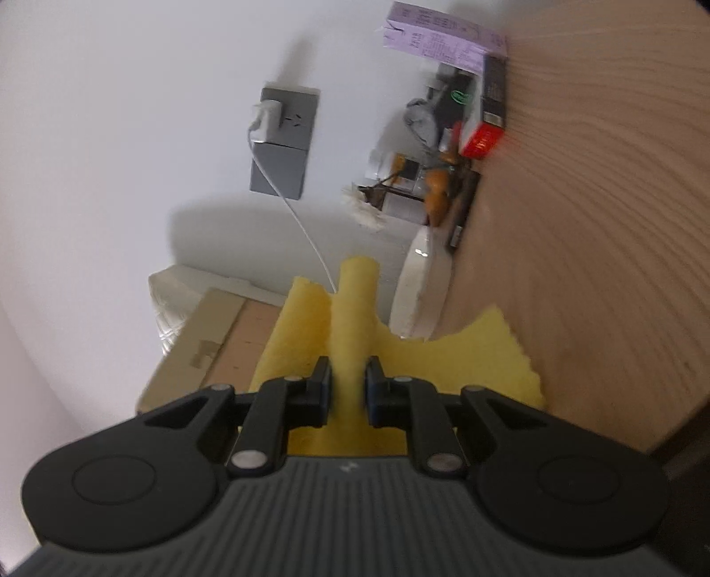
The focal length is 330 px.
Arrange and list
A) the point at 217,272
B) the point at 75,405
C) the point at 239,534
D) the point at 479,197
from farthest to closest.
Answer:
the point at 75,405, the point at 217,272, the point at 479,197, the point at 239,534

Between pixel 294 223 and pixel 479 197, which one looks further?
pixel 294 223

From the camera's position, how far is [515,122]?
0.650 ft

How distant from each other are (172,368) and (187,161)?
432 mm

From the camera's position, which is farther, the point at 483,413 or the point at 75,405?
the point at 75,405

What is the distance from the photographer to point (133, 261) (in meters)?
0.634

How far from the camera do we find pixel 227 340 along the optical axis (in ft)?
0.644

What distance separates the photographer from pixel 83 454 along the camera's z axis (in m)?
0.045

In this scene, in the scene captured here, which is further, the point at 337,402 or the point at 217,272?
the point at 217,272

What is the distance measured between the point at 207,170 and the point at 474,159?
41.8cm

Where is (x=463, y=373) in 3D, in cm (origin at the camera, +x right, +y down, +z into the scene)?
(5.3, 3.8, 13.7)

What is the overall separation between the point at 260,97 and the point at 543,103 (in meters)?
0.390

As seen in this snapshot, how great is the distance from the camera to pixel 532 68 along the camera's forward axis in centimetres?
16.8

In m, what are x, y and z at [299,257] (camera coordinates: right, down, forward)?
(-0.078, -0.051, 0.563)

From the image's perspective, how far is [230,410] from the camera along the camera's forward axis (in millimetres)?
77

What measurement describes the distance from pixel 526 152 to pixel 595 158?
80 millimetres

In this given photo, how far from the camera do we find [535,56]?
0.528 ft

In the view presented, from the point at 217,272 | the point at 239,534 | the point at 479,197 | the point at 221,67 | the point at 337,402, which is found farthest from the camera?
the point at 217,272

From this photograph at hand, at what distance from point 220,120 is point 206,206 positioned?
0.516 feet

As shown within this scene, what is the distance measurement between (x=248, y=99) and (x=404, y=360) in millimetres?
445

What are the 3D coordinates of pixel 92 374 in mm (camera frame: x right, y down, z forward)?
(-1051, 364, 1043)

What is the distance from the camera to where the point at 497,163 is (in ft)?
0.743

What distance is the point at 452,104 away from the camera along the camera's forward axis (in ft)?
1.003
